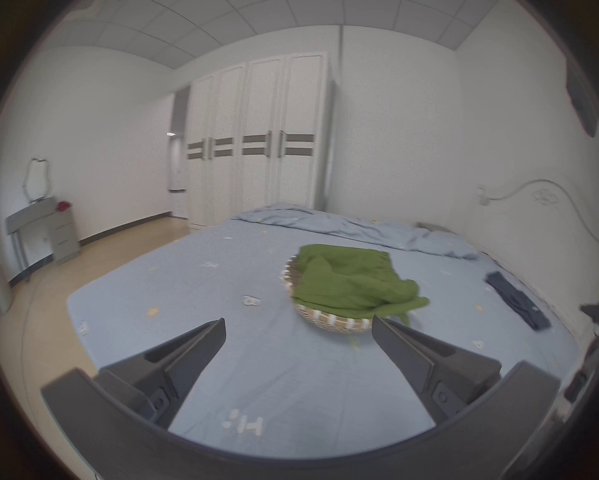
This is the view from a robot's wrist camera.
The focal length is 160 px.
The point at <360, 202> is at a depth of 5.8 feet.
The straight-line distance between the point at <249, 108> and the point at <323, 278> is 5.6 feet.
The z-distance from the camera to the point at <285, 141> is 4.2 feet.
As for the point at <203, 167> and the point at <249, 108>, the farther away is the point at <203, 167>.
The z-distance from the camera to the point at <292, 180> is 4.5 feet.
